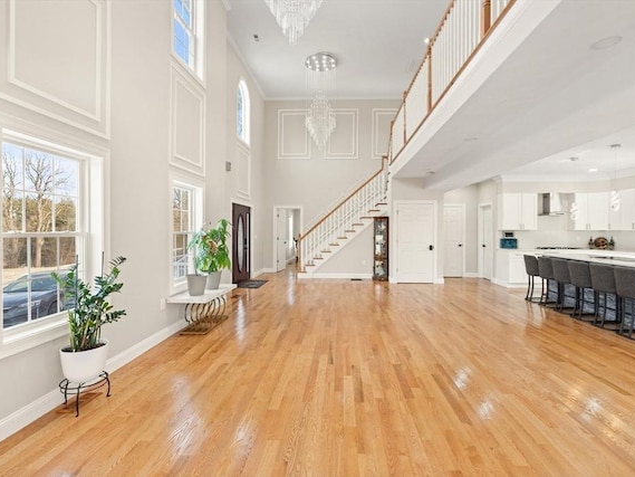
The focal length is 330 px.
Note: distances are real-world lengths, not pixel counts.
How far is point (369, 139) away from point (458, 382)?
8781mm

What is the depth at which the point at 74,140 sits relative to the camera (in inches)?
106

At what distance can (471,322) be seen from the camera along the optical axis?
4774 mm

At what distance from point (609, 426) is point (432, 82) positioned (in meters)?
3.98

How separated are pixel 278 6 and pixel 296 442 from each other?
400 centimetres

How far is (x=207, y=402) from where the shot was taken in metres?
2.58

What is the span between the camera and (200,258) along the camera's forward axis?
178 inches

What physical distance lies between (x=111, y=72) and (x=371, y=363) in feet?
12.2

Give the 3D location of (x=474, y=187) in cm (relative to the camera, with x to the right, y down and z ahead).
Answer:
(466, -152, 954)

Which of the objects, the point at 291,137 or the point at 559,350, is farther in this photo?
the point at 291,137

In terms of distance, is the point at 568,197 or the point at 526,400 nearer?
the point at 526,400

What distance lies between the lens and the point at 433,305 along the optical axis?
587 centimetres

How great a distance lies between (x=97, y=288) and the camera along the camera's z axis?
3.04 metres

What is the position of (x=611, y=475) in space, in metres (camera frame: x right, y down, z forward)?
(1.60, 1.29, 1.74)

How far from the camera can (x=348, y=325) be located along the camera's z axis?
183 inches

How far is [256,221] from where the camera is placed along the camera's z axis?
9729 millimetres

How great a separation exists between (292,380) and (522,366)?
2261 mm

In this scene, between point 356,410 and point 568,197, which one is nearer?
point 356,410

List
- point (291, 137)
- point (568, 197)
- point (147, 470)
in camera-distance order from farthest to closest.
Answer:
point (291, 137) > point (568, 197) > point (147, 470)

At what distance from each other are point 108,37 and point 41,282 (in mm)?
2238

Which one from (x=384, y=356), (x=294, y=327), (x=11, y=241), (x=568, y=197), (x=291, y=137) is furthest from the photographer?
(x=291, y=137)

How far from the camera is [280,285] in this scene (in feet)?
26.5

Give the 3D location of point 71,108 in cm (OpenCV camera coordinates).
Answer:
(-196, -103, 269)
